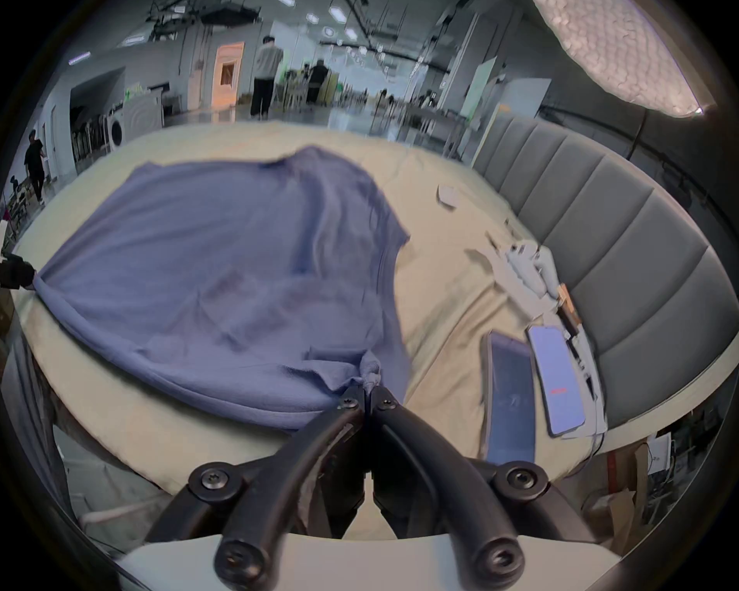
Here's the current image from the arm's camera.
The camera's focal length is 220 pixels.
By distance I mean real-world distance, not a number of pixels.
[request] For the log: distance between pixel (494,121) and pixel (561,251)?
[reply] about 74.5 cm
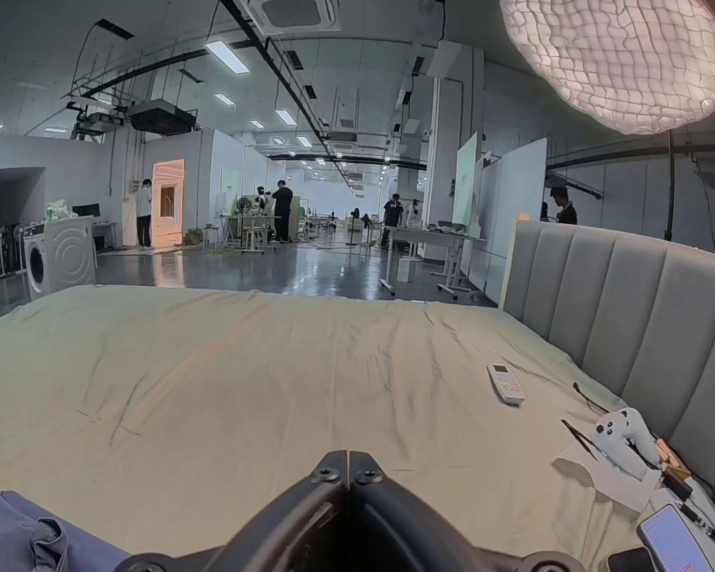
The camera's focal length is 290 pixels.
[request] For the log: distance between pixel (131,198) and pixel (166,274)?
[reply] about 419.7 cm
